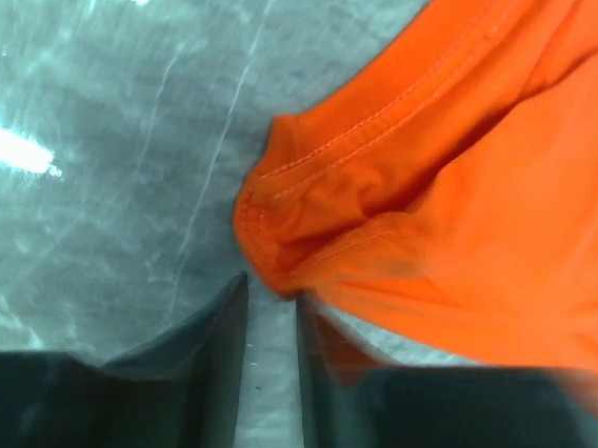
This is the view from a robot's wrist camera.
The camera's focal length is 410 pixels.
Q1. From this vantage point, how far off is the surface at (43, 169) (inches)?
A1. 4.8

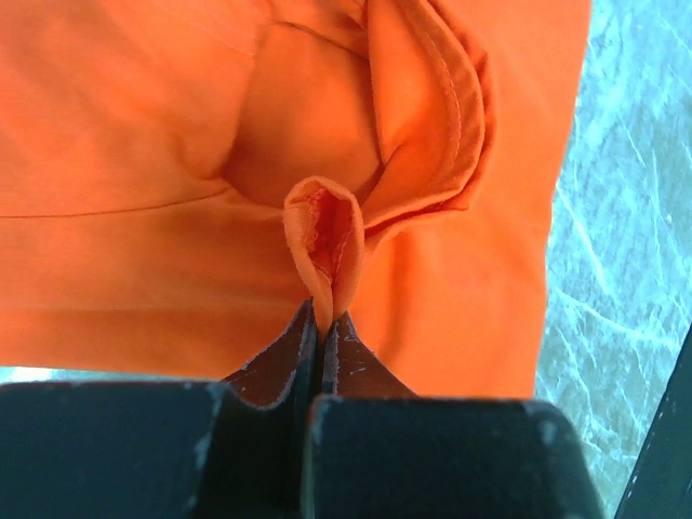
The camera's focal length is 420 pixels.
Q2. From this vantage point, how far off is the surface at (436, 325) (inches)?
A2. 7.2

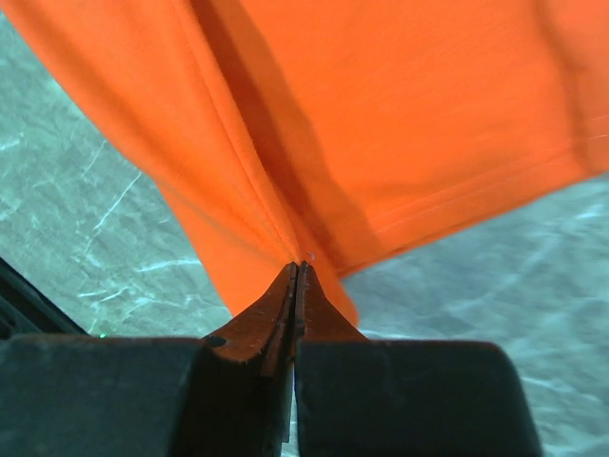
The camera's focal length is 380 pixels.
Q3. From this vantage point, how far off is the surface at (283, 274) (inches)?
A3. 5.2

